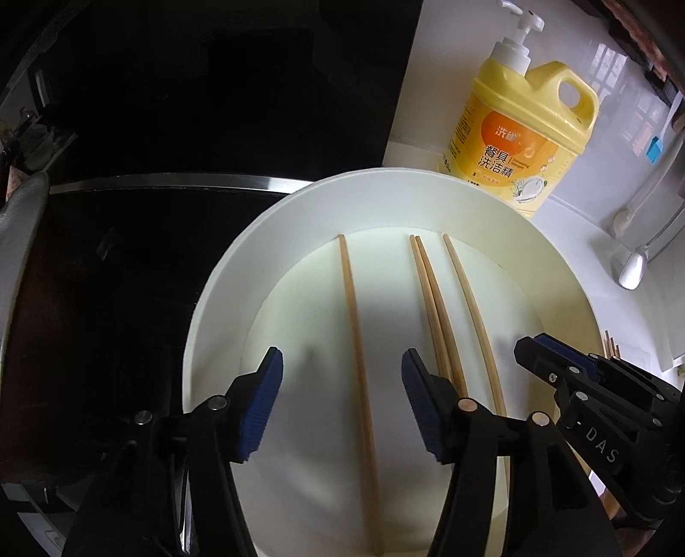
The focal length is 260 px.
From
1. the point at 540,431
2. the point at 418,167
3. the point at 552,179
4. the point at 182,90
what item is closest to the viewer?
the point at 540,431

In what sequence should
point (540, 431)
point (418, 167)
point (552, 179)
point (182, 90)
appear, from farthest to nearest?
1. point (418, 167)
2. point (552, 179)
3. point (182, 90)
4. point (540, 431)

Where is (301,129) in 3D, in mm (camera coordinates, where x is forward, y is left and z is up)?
(209, 38, 144)

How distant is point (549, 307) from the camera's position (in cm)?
18.7

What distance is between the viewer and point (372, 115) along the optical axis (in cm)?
19.0

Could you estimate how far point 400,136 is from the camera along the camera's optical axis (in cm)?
27.9

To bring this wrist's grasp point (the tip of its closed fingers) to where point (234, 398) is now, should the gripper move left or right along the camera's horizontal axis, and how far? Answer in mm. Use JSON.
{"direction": "left", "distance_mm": 37}

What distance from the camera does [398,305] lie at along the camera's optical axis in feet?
0.615

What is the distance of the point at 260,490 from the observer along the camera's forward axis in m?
0.106

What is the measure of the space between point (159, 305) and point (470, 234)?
0.267 meters

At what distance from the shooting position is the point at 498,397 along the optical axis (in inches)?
6.29

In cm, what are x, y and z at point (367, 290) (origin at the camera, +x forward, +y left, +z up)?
(19.0, -1.7, -0.3)

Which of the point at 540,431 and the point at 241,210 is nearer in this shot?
the point at 540,431

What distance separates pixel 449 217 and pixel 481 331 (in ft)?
0.328

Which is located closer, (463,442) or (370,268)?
(463,442)

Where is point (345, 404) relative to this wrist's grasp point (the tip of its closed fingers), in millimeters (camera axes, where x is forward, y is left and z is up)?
(20, -2, -38)

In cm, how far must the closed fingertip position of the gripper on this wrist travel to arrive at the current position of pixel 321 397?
4.1

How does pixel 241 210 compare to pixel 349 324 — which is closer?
pixel 349 324

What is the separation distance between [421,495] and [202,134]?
1.192 feet

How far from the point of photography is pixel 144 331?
0.135 metres

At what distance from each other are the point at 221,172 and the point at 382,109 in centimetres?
18.7

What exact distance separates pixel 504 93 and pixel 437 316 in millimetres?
190

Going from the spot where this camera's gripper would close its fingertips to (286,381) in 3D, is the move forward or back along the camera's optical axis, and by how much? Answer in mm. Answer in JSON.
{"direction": "forward", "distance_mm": 23}

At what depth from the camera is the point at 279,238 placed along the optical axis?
0.527 feet

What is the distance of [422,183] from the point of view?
18.7 centimetres

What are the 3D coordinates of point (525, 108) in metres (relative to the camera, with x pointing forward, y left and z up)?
(0.139, -0.149, 0.146)

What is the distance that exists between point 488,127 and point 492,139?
1.3 centimetres
